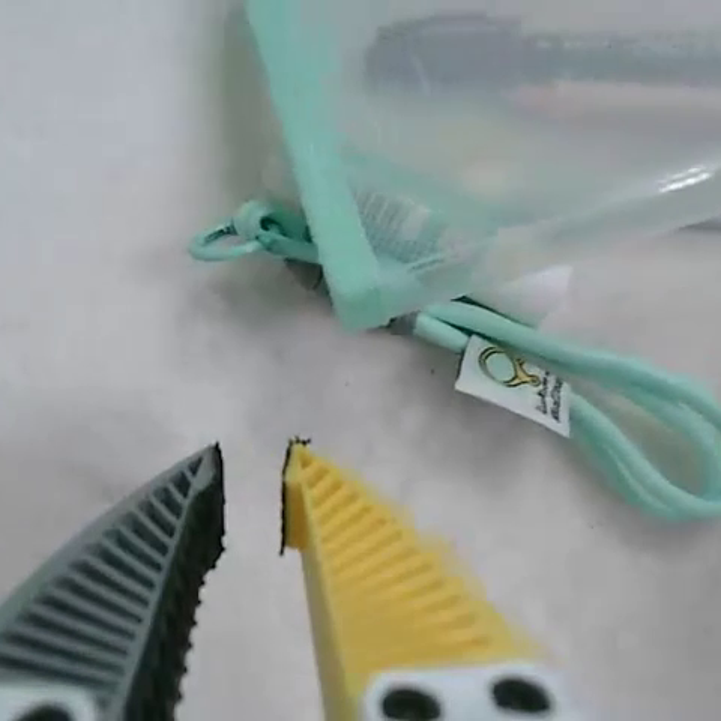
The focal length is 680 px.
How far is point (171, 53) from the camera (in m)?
0.208
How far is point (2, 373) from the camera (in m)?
0.208
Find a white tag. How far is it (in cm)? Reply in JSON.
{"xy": [512, 388], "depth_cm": 17.3}
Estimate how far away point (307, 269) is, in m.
0.197
